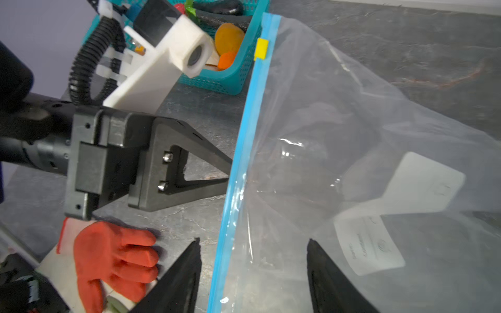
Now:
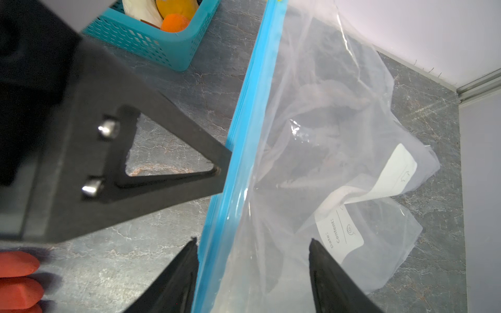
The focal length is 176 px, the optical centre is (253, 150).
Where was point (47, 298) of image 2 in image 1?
[160, 263]
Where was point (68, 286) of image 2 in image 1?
[170, 258]
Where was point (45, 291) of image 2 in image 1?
[159, 258]
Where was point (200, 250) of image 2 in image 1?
moved
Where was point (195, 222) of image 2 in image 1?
[251, 222]
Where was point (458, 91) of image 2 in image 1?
out of view
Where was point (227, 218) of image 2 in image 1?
moved
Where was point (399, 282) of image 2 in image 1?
out of view
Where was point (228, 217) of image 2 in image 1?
moved
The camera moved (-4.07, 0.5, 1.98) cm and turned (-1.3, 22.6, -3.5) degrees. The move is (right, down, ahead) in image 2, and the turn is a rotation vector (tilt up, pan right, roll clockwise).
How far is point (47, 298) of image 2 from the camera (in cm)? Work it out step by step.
Match in image 1: (160, 263)
Lens distortion: small, but non-square pixels can throw off triangulation
Depth by eye ≈ 20.3 cm
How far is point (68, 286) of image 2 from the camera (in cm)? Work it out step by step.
Match in image 1: (170, 258)
Lens distortion: small, but non-square pixels can throw off triangulation
Depth by eye ≈ 20.9 cm
